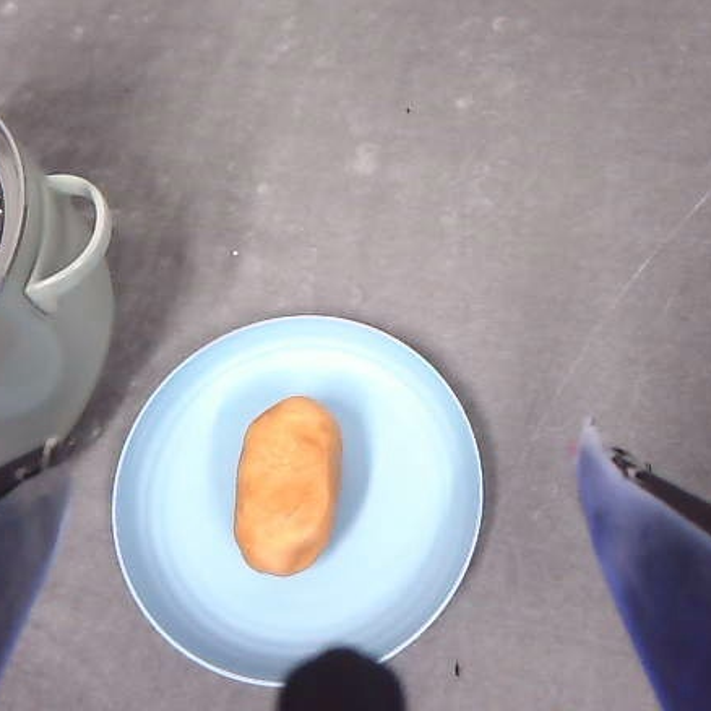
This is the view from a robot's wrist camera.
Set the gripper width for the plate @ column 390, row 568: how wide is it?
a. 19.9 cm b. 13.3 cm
a.
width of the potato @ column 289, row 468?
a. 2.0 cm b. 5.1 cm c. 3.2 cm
b.
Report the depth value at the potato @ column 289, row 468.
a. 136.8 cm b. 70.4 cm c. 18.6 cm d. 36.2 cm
d.
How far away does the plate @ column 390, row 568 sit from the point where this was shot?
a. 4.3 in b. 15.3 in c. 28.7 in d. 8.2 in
b.
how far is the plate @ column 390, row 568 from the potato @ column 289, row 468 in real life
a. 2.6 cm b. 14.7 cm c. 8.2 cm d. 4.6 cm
c.
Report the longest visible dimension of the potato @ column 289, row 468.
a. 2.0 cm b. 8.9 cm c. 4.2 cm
b.
